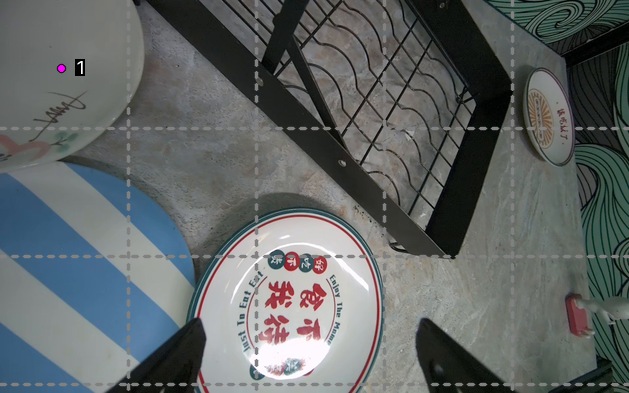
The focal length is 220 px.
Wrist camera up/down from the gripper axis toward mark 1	up
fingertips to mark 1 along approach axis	5.4 inches
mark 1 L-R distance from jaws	7.5 inches left
